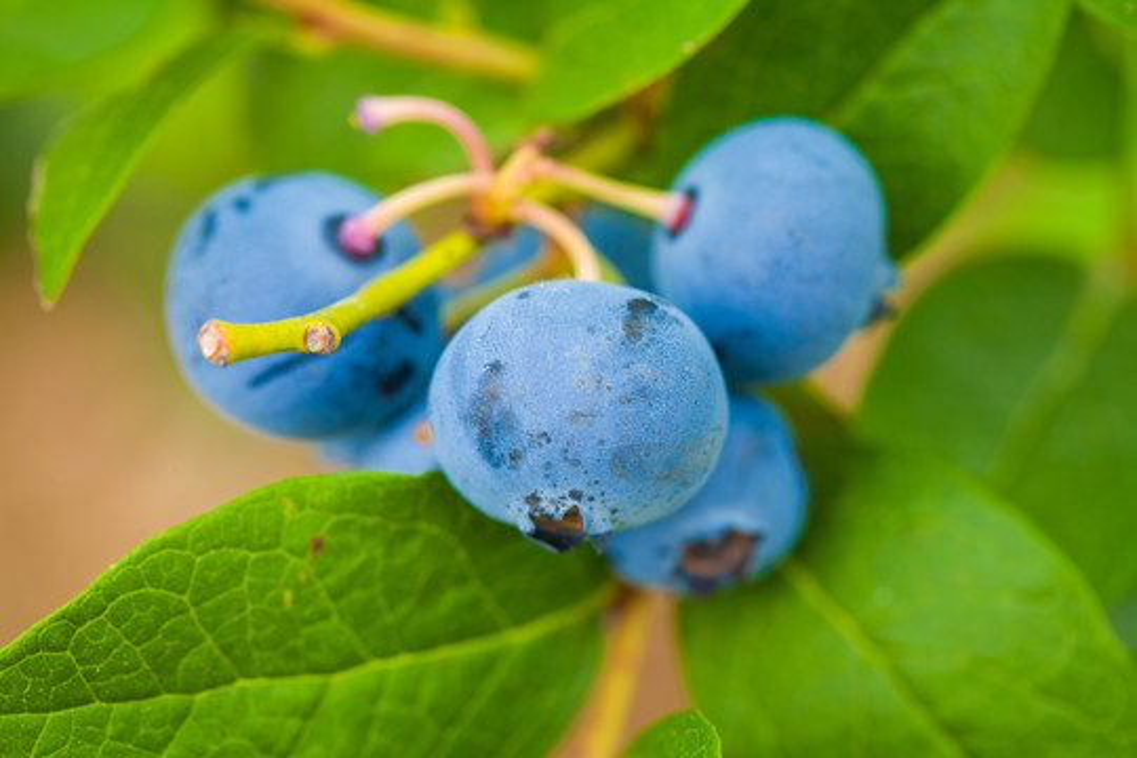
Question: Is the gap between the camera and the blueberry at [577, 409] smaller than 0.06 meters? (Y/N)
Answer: N

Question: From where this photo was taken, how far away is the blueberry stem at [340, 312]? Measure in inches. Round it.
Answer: The blueberry stem at [340, 312] sits about 4 inches away.

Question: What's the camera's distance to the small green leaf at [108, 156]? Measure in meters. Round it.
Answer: 0.11 meters from the camera.

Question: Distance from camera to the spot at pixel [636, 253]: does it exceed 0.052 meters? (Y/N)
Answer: Y

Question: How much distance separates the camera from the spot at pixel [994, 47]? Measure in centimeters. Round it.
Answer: Looks like 11 centimeters.

